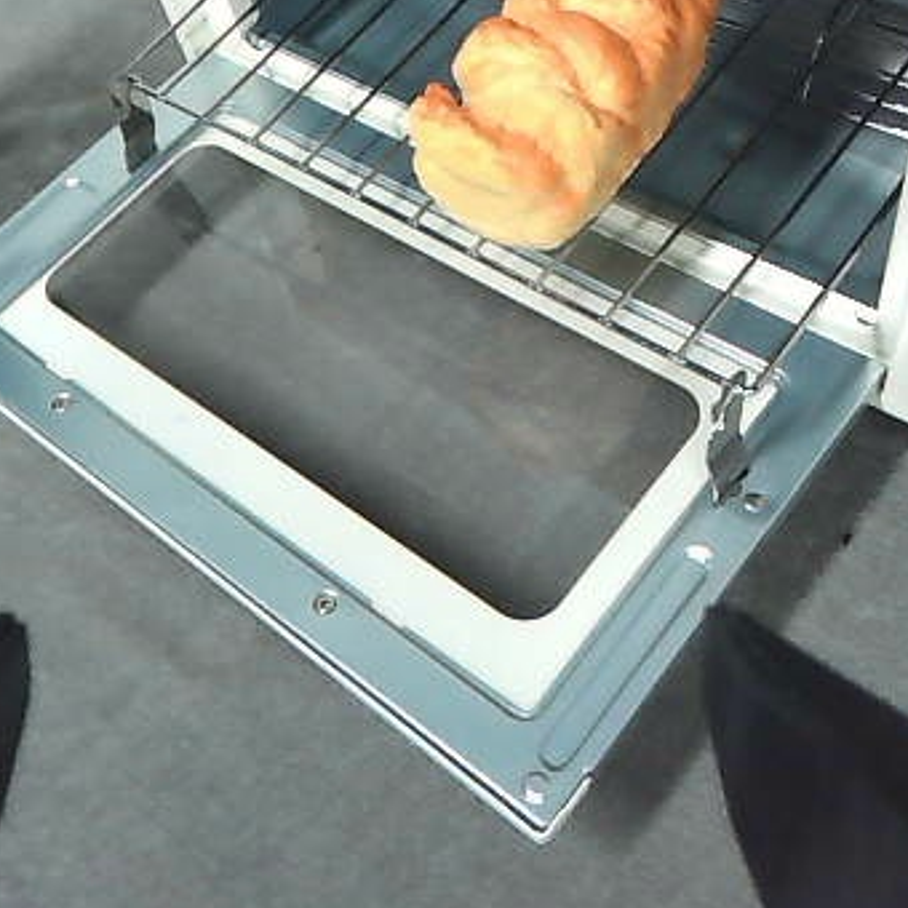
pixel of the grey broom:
No grey broom visible.
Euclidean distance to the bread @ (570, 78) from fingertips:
23 centimetres.
